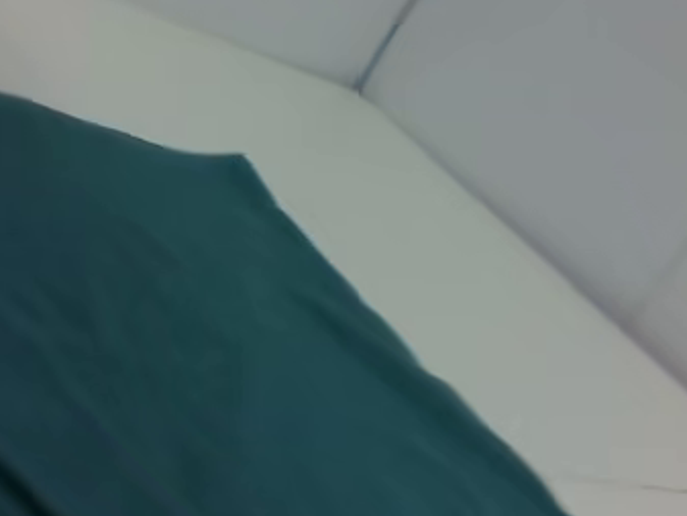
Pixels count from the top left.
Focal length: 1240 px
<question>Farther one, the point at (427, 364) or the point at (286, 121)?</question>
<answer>The point at (286, 121).</answer>
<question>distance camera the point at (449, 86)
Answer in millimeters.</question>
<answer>1205 mm.</answer>
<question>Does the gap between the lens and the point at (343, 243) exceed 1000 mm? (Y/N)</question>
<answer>N.</answer>
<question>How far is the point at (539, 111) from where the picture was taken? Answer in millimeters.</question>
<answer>1137 mm.</answer>
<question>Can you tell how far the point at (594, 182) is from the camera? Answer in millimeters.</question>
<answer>1092 mm.</answer>
